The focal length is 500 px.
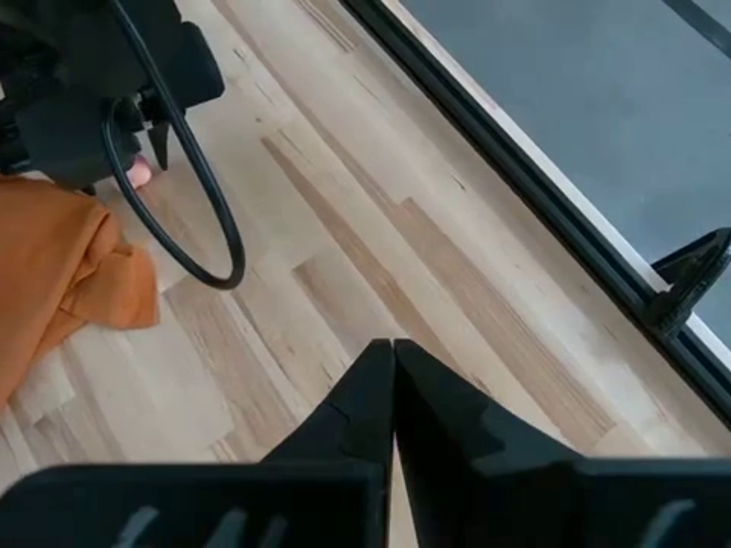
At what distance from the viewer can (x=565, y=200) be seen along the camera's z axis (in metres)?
0.392

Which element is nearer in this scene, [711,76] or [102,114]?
[102,114]

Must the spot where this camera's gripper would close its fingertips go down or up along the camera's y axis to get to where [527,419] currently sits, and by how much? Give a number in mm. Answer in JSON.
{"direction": "down", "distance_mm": 85}

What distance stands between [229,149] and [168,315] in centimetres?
14.8

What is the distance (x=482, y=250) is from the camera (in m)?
0.393

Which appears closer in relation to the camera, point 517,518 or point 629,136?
point 517,518

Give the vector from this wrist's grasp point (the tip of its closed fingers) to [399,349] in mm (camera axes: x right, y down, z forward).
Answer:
(0, -3, -9)

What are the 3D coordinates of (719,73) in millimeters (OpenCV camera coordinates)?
(1068, -605, 1510)

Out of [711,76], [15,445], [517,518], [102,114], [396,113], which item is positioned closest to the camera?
[517,518]

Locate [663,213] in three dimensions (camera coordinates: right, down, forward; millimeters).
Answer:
(810, -164, 1363)

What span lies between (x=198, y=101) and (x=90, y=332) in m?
0.191

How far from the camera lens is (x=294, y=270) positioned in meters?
0.385

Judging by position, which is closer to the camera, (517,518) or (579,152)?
(517,518)

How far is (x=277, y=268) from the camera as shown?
1.262 ft

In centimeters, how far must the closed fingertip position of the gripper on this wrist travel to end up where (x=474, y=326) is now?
27.6

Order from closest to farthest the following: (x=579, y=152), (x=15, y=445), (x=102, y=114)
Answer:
(x=102, y=114) → (x=15, y=445) → (x=579, y=152)

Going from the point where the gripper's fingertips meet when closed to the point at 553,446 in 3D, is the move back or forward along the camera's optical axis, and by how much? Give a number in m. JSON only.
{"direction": "back", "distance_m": 0.047}

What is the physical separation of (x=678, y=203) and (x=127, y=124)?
1.483m

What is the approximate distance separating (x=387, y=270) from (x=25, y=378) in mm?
282

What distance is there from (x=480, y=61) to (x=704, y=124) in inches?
26.48

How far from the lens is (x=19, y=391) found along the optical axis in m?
0.351

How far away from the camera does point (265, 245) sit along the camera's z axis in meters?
0.390

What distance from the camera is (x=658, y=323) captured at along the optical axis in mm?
356

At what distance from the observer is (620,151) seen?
55.85 inches

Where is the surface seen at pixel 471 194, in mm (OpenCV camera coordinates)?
(86, -65, 407)

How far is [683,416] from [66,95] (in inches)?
17.67

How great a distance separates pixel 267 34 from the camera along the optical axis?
17.76 inches
